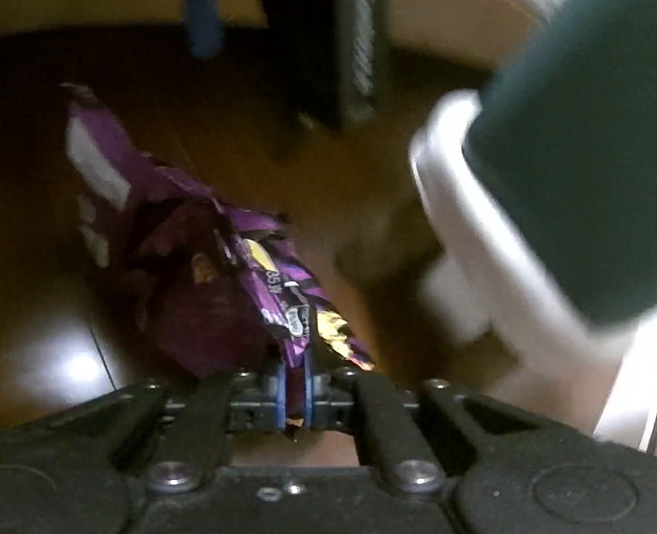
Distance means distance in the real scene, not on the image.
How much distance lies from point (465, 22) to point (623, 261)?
357 millimetres

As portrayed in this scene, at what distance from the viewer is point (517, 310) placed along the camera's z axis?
0.296 meters

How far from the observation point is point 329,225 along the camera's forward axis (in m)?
0.429

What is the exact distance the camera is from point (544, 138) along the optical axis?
0.241 m

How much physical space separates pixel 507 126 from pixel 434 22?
0.235 metres

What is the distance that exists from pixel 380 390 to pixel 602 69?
237 millimetres

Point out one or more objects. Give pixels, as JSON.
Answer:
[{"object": "bag", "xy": [216, 278]}]

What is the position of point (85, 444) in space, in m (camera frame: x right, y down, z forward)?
(-0.041, 0.031, 0.058)

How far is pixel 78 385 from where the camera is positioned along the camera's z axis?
0.219m

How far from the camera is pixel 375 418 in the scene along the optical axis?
7.7 centimetres

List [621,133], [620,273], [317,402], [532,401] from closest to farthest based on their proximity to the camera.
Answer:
[317,402]
[621,133]
[620,273]
[532,401]

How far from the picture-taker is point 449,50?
0.475m

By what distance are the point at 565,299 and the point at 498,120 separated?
5.58 inches

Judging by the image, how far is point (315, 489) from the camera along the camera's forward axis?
5.5 centimetres

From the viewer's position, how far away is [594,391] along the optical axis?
505 mm

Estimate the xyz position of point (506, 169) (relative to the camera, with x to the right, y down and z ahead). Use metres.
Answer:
(0.126, -0.067, 0.270)

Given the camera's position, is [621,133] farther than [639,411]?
No

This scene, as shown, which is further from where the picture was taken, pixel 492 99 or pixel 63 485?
pixel 492 99
